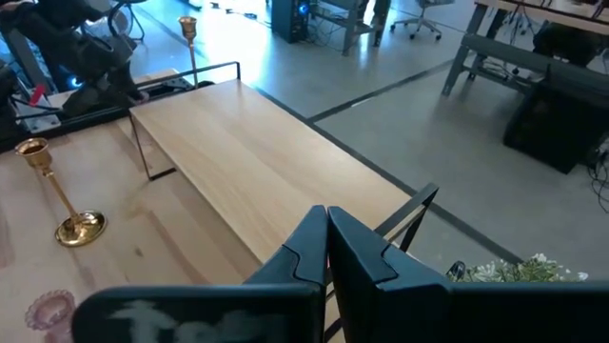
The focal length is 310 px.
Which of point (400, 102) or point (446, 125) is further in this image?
point (400, 102)

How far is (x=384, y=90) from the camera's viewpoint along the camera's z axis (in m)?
2.85

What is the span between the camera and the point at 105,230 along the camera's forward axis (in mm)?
471

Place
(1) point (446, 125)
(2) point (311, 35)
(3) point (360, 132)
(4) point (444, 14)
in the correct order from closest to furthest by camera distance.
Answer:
(3) point (360, 132) < (1) point (446, 125) < (2) point (311, 35) < (4) point (444, 14)

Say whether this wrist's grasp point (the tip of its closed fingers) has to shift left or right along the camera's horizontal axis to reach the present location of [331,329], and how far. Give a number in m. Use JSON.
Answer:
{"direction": "right", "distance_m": 0.026}

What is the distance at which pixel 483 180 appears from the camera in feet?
6.53

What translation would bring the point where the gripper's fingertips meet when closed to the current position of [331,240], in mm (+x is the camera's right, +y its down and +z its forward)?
(-2, 1, -23)

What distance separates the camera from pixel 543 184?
201.3 cm

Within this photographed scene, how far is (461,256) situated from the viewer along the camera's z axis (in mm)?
1533

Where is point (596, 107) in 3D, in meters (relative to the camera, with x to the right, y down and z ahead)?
(1.789, -0.378, 1.867)

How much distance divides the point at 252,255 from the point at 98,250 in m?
0.29

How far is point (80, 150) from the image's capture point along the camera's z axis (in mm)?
604

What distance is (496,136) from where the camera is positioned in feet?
7.85

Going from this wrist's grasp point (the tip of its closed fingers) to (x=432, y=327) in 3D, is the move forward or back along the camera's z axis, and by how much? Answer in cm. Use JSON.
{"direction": "back", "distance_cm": 7.0}

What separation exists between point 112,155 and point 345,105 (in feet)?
7.11

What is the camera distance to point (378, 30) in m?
3.45

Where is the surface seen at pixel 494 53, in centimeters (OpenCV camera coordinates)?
(149.4, -89.9, 238.7)

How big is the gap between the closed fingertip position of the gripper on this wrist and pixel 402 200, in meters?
0.28

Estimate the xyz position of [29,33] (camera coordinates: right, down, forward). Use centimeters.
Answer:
(-40.1, -19.8, 45.0)

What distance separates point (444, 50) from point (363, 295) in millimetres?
4373

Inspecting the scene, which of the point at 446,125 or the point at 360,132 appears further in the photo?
the point at 446,125

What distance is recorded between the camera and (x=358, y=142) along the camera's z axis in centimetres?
219.4

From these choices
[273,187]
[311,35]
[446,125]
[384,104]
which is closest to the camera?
[273,187]

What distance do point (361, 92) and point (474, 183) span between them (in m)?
1.25

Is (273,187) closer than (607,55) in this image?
Yes

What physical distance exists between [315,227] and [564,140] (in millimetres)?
2635

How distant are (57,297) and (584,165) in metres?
2.97
